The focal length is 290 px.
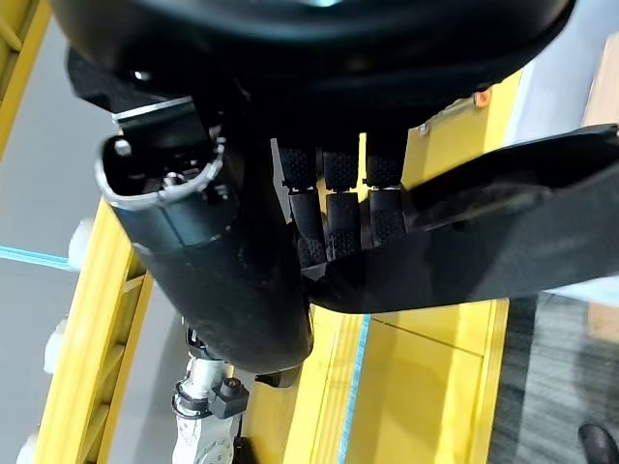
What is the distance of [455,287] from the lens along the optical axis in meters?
0.081

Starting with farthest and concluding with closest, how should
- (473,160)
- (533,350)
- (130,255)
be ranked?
(533,350)
(130,255)
(473,160)

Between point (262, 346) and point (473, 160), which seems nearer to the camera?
point (262, 346)

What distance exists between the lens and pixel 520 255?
0.235 ft

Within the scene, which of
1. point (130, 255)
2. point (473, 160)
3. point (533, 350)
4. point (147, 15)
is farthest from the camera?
point (533, 350)

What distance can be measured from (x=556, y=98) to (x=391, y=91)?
0.535 metres

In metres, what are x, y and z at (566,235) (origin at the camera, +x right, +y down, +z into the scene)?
(0.060, -0.001, 0.067)

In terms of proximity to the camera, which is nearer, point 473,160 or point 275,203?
point 275,203

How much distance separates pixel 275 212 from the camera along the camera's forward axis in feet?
0.219

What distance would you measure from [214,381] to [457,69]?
0.505 metres

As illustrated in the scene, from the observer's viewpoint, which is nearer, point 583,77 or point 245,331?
point 245,331

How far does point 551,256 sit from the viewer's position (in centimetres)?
6.9

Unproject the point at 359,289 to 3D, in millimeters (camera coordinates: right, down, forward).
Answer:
(17, 16, 94)

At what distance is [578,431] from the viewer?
67.4cm

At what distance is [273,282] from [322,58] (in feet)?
0.155

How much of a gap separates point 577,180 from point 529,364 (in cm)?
93.9

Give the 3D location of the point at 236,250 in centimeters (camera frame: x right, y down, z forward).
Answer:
(-1.5, 0.2, 6.0)

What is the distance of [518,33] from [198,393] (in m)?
0.526

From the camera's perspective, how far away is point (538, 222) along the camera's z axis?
0.228 feet

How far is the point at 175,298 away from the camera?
6.9cm

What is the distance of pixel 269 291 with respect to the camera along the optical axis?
2.76 inches

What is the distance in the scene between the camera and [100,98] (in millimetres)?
52
